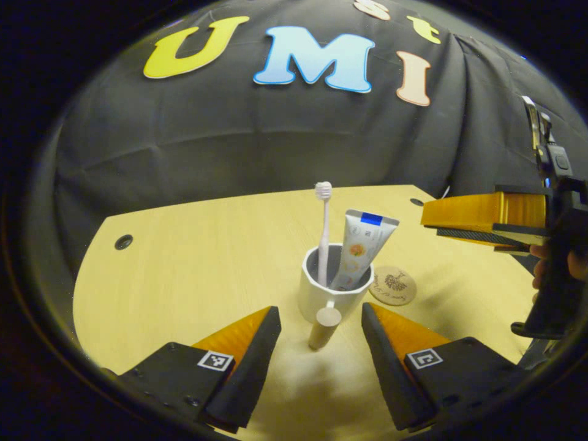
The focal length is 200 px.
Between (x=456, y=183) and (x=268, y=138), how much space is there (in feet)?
3.83

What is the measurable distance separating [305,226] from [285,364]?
354 millimetres

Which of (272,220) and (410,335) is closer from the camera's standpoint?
(410,335)

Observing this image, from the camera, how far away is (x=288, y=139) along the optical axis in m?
0.71

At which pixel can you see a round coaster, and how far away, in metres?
[393, 285], 0.318 metres

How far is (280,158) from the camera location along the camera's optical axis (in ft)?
2.44

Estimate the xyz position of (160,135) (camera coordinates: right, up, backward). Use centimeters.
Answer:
(-50.7, 35.4, -53.9)

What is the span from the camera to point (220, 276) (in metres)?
0.33

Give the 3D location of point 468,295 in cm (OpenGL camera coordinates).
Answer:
(38.4, -19.3, -27.4)

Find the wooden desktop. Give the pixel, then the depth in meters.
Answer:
(199, 275), 0.322 meters

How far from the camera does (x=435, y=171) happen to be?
0.94 metres

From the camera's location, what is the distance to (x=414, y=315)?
0.848 ft

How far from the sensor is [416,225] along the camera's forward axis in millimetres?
523

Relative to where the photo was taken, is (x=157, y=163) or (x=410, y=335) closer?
(x=410, y=335)

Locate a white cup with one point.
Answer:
[330,287]

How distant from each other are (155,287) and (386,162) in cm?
105.3

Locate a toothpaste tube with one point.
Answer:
[364, 247]

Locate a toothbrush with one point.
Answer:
(323,232)

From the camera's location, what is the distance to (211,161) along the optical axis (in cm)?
67.1

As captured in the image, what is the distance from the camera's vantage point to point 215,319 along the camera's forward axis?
0.25 metres

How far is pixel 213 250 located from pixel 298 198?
339mm

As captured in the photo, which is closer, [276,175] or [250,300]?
[250,300]
